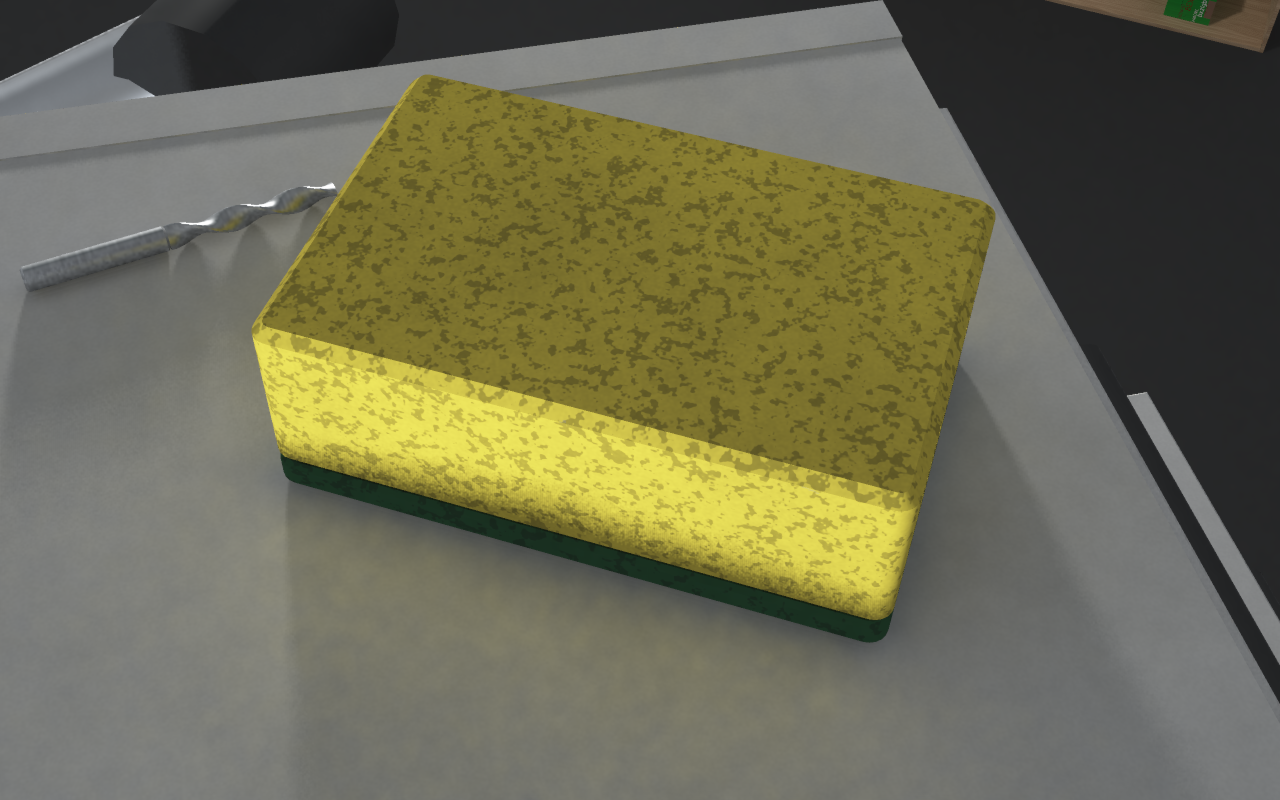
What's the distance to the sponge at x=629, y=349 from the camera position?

~0.27 meters

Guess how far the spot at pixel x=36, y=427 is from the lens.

~0.30 meters

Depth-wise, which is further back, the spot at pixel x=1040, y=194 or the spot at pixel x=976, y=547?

the spot at pixel x=1040, y=194

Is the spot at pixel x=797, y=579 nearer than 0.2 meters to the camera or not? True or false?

false

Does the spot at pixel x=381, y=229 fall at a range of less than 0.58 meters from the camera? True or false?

true

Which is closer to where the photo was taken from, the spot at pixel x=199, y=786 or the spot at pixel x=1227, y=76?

the spot at pixel x=199, y=786

